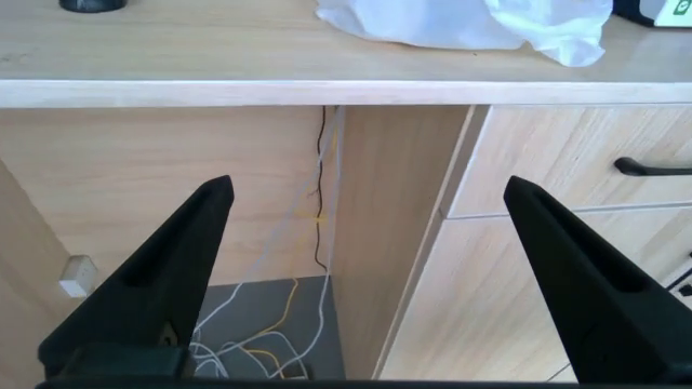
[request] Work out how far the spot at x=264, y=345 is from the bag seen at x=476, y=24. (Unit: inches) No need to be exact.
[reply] 41 in
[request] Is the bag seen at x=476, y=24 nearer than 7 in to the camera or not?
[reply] no
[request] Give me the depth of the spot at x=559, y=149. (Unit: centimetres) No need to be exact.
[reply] 31 cm
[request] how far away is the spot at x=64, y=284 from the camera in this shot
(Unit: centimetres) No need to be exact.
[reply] 95 cm
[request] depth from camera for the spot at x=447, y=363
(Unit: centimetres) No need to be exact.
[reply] 66 cm
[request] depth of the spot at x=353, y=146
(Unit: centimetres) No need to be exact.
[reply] 75 cm
